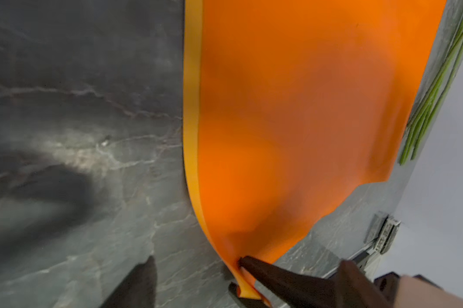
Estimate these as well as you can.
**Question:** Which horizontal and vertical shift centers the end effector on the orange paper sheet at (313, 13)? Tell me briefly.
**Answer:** Roughly 41 mm to the right and 62 mm up.

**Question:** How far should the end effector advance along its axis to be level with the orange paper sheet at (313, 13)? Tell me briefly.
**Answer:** Something like 96 mm.

